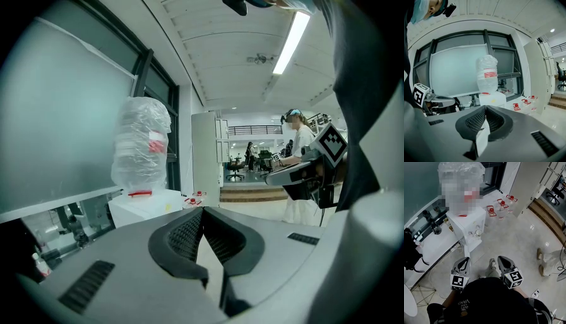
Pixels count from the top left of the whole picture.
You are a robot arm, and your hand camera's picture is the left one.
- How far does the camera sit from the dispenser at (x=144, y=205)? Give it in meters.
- Roughly 0.35 m.
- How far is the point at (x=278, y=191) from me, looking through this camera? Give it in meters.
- It's 2.34 m away.
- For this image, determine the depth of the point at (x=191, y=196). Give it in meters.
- Looks like 1.63 m.
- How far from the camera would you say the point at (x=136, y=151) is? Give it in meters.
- About 0.35 m.
